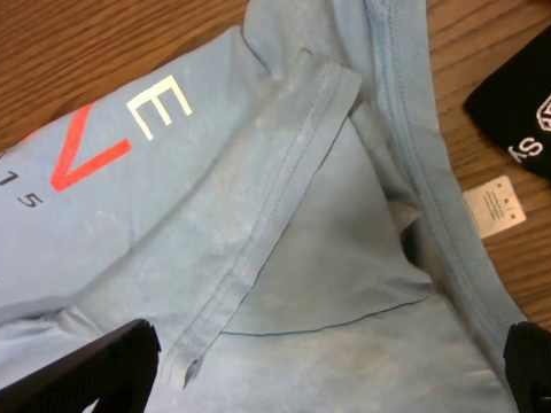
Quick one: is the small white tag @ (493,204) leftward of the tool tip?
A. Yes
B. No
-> B
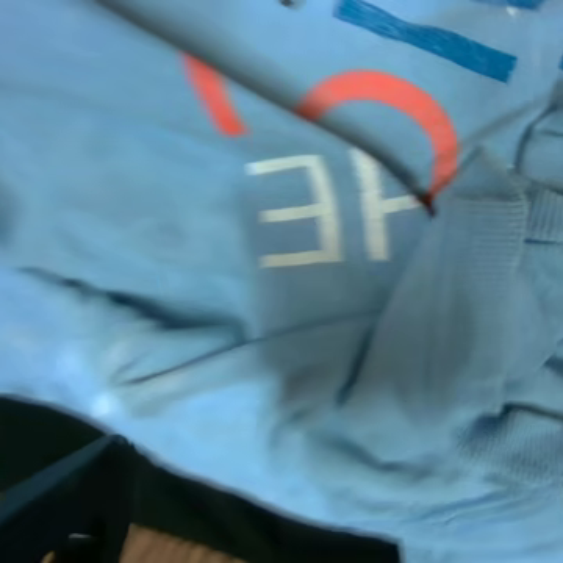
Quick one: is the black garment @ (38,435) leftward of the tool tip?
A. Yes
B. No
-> A
